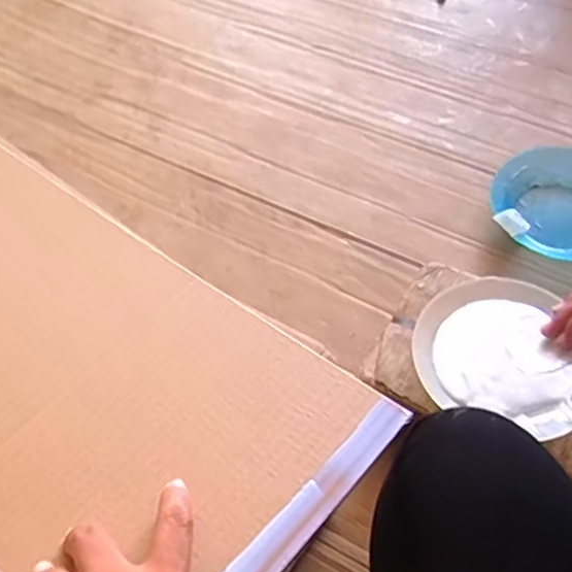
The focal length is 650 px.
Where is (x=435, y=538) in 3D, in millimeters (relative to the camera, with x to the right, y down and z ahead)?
(122, 207, 520)

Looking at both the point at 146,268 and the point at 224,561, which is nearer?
the point at 224,561

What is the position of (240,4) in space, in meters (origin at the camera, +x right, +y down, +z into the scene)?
(-0.088, -0.547, 1.329)

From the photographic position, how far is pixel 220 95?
3.914 feet

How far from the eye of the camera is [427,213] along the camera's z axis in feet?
3.366

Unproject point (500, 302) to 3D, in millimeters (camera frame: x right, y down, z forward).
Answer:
(268, 21, 817)

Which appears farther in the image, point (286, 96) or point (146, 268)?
point (286, 96)

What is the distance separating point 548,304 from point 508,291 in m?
0.050

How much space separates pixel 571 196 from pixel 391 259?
307 mm

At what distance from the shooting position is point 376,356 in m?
0.798

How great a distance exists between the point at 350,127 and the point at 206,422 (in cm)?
82.5

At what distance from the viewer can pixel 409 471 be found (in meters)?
0.544

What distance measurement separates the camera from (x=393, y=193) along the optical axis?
3.443 feet

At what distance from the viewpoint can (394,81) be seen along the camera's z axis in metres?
1.194

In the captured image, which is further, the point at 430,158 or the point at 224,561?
the point at 430,158

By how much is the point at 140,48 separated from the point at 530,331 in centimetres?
88.6

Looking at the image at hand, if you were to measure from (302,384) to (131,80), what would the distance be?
949 millimetres

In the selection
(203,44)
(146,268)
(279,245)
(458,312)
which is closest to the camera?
(146,268)

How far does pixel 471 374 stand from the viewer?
0.751 meters

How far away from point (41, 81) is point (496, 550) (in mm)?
1104

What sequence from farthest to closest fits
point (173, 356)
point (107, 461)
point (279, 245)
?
point (279, 245) > point (173, 356) > point (107, 461)

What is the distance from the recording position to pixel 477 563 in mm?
501

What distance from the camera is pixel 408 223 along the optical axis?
1018 mm
